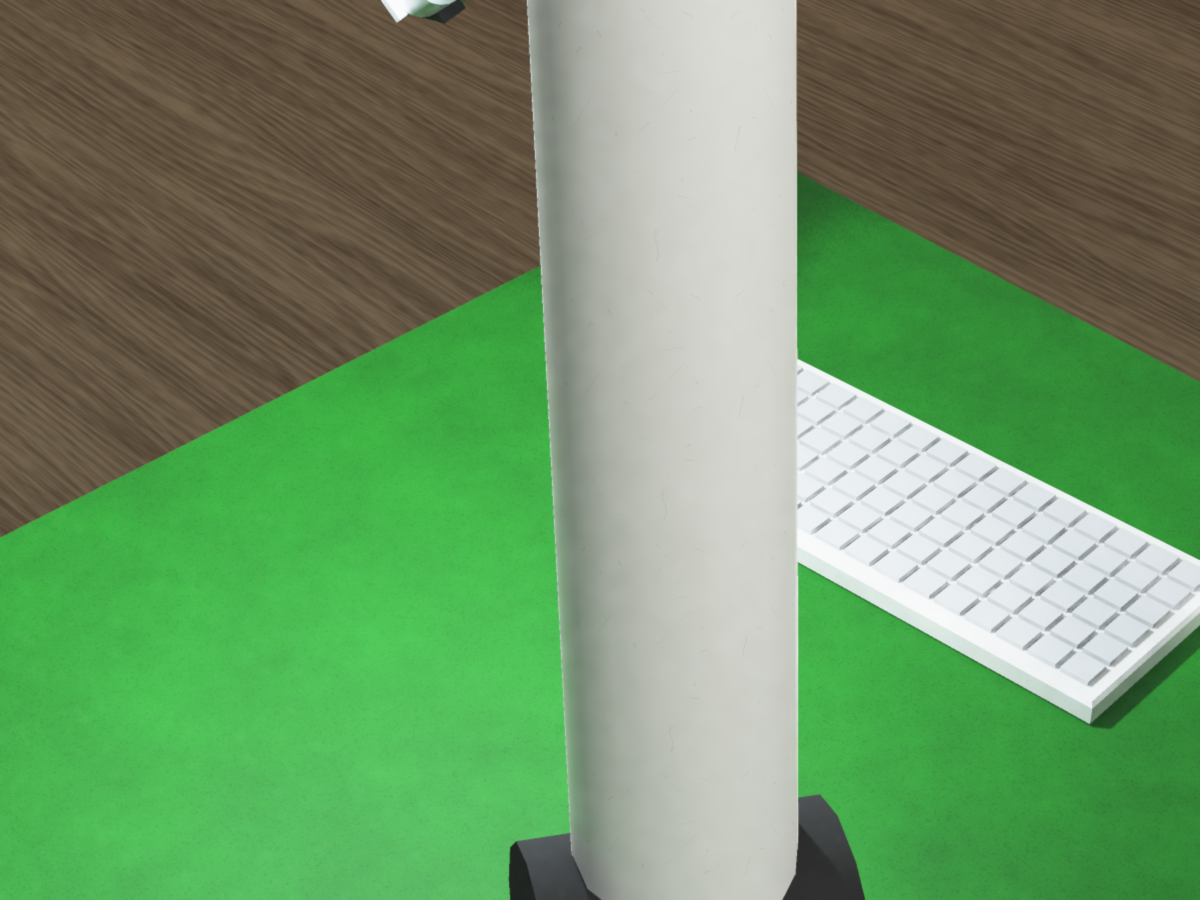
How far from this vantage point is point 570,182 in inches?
28.82

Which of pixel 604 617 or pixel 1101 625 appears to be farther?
pixel 1101 625

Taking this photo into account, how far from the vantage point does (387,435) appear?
142.4 cm

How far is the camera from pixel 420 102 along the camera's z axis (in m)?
3.617

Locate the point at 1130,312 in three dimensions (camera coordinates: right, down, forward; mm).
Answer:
(660, -171, 3197)

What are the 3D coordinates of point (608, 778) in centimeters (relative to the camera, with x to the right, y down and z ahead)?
(0.3, 10.5, 82.2)

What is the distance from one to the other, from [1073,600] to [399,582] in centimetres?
34.2

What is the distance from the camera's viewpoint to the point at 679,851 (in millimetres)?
824

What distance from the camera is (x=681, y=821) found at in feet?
2.686

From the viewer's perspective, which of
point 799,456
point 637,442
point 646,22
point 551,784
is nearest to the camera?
point 646,22

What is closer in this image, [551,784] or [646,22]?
[646,22]

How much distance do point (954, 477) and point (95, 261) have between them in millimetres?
2115

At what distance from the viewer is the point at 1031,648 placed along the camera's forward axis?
4.123 ft

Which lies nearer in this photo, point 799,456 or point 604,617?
point 604,617

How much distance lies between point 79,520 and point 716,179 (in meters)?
0.723

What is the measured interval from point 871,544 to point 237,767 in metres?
0.344

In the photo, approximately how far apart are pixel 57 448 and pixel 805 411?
1.730m

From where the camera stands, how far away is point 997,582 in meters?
1.297

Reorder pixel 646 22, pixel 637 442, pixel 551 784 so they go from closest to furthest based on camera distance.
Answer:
pixel 646 22
pixel 637 442
pixel 551 784

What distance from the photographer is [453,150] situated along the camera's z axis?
11.522 ft

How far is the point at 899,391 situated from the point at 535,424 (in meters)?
0.208

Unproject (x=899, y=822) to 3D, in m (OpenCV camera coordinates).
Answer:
(0.138, 0.172, 1.186)

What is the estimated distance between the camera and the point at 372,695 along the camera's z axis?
125.5 cm
